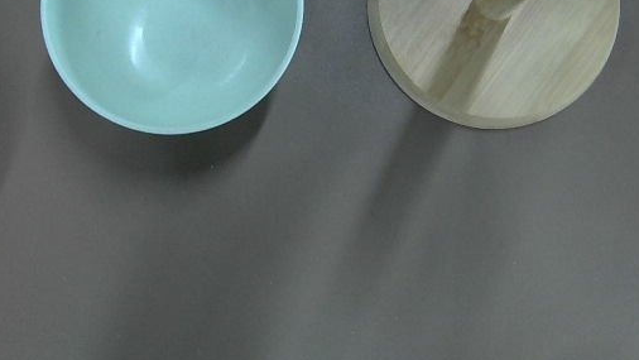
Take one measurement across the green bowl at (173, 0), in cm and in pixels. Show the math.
Actual size: about 13.4 cm
Opposite edges: (41, 6), (302, 6)
Size in the image = 302 - 41 = 261 px
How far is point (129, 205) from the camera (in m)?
0.347
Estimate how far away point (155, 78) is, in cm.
34.3
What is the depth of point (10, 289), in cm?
34.1
